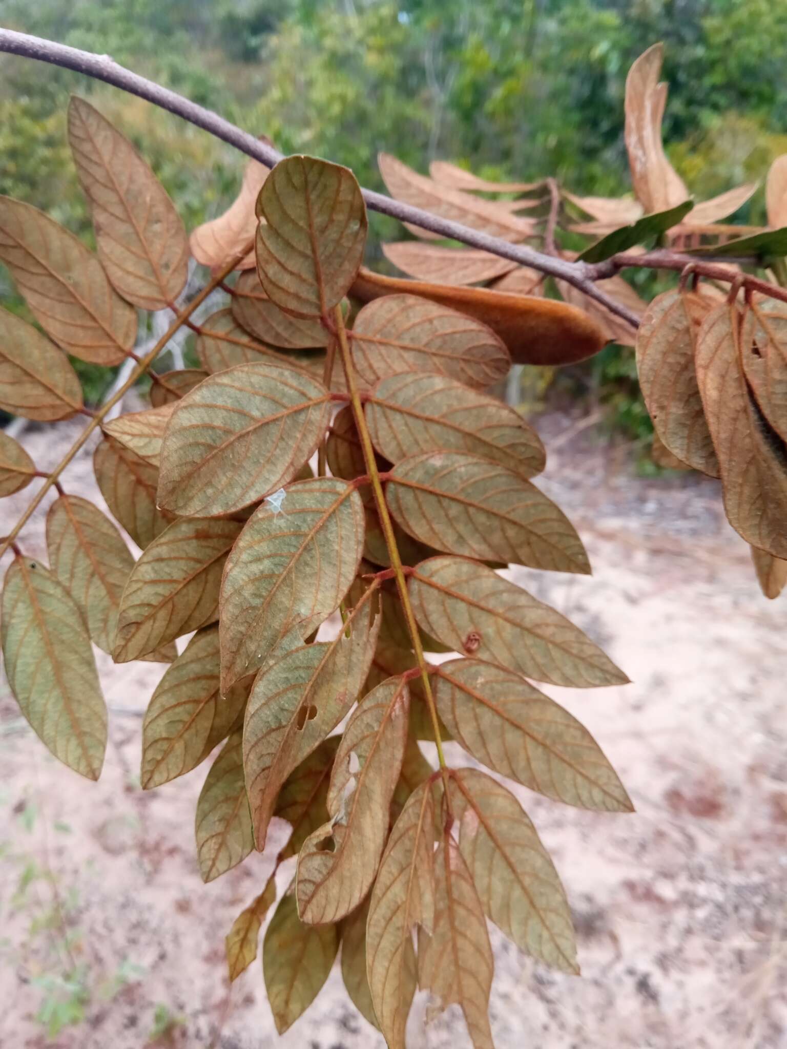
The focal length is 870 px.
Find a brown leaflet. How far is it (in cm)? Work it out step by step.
Pixel: (300, 705)
Edge pixels: (254, 835), (369, 596)
Apparent span = sqrt((369 - 254)**2 + (835 - 596)**2) = 265 px
True span ~ 6.2 cm
Depth = focal length * true span / apparent span = 870 * 6.2 / 265 = 20.4 cm
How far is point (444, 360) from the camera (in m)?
0.275
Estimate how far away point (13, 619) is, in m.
0.261
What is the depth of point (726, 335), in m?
0.231
